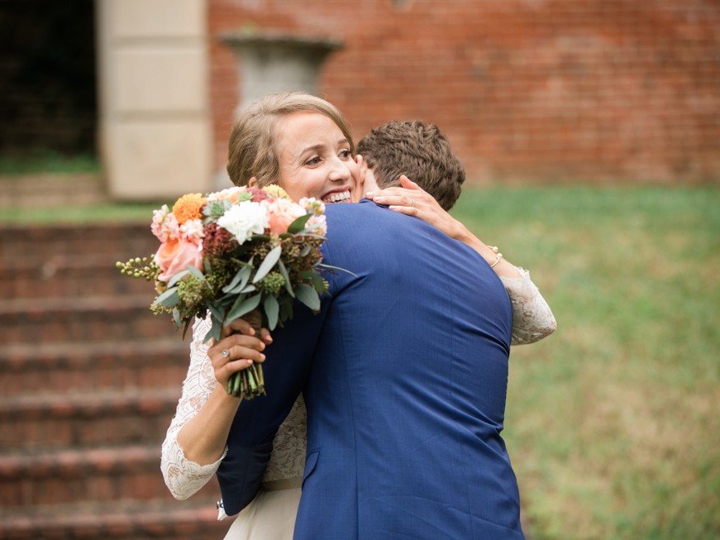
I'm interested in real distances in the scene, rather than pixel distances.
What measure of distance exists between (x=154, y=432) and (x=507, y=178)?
573 cm

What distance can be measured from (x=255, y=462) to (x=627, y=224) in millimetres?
6285

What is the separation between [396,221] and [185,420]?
59 centimetres

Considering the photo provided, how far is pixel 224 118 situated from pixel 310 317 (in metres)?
7.75

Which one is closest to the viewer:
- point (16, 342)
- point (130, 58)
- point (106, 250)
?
point (16, 342)

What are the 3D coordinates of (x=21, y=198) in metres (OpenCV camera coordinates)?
(-3.30, -0.70, 8.60)

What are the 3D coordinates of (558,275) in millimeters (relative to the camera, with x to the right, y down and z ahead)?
(1427, 42, 6377)

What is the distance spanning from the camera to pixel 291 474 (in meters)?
1.97

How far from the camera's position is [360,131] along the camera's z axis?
9337mm

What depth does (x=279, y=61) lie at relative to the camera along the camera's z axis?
7.43m

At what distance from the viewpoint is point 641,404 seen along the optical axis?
496cm

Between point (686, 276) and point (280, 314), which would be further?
point (686, 276)

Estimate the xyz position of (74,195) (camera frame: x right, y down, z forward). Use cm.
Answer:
(-285, -74, 880)

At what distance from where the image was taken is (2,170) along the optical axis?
963 cm

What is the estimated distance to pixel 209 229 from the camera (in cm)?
162

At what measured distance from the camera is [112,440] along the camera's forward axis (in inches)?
190

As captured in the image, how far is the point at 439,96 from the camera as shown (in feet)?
30.7

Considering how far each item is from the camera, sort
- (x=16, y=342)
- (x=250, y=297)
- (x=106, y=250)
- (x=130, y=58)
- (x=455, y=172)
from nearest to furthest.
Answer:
(x=250, y=297) < (x=455, y=172) < (x=16, y=342) < (x=106, y=250) < (x=130, y=58)

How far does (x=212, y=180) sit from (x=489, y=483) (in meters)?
7.21

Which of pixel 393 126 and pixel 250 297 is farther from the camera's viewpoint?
pixel 393 126

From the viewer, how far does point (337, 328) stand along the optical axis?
1.67 metres

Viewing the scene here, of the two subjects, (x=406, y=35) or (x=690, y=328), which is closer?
(x=690, y=328)

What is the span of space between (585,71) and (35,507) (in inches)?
285
